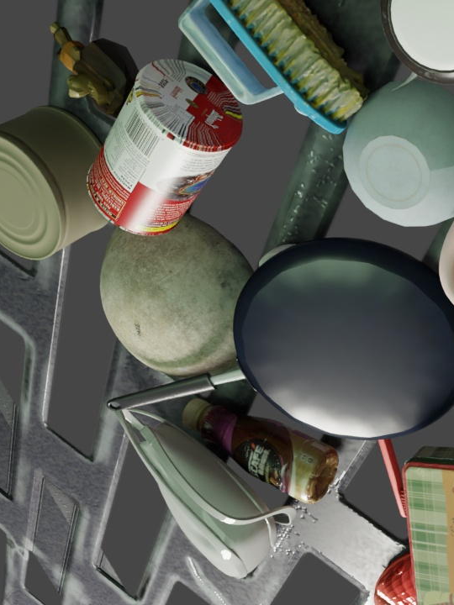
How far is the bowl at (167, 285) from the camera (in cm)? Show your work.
Opposite edges: (187, 213), (186, 377)
Real size ≈ 15.3 cm
Size in the image = √((187 - 186)² + (377 - 213)²) = 164 px
Focal length ≈ 770 px
Distance from the camera = focal length × real size / size in the image = 770 × 15.3 / 164 = 71.8 cm
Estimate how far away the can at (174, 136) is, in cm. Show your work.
Opposite edges: (206, 70), (125, 231)
Real size ≈ 14.4 cm
Size in the image = √((206 - 125)² + (231 - 70)²) = 180 px
Distance from the camera = focal length × real size / size in the image = 770 × 14.4 / 180 = 61.6 cm
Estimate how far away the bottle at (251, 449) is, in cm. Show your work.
Opposite edges: (183, 410), (333, 481)
Real size ≈ 16.6 cm
Size in the image = √((333 - 183)² + (481 - 410)²) = 166 px
Distance from the camera = focal length × real size / size in the image = 770 × 16.6 / 166 = 77.0 cm
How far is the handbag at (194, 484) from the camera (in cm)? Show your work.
Opposite edges: (113, 411), (276, 527)
Real size ≈ 20.9 cm
Size in the image = √((276 - 113)² + (527 - 411)²) = 200 px
Distance from the camera = focal length × real size / size in the image = 770 × 20.9 / 200 = 80.5 cm
